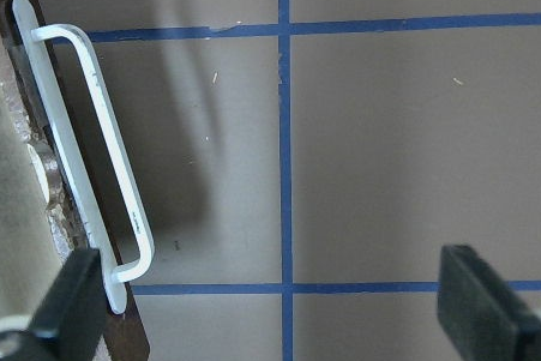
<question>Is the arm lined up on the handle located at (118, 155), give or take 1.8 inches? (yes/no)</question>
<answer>No</answer>
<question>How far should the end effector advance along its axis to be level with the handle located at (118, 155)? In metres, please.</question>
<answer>0.178 metres</answer>
